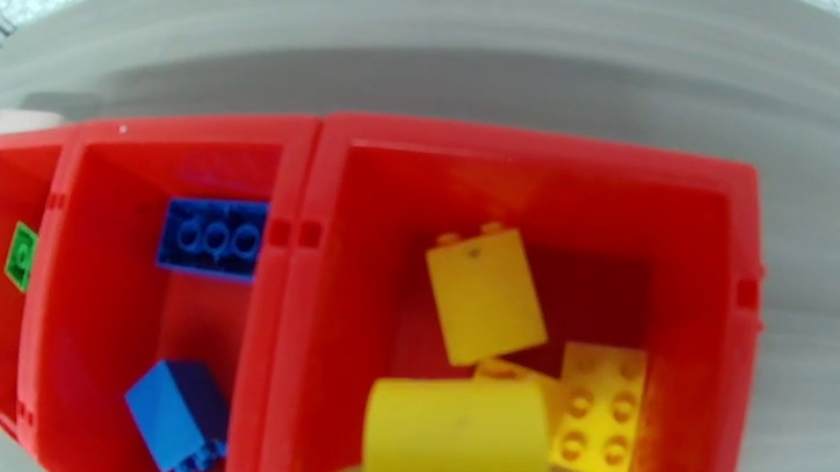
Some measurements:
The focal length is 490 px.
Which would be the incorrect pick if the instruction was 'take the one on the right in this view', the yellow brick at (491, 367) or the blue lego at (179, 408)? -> the blue lego
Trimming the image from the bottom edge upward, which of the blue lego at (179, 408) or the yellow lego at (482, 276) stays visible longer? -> the yellow lego
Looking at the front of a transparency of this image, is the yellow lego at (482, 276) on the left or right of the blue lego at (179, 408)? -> right
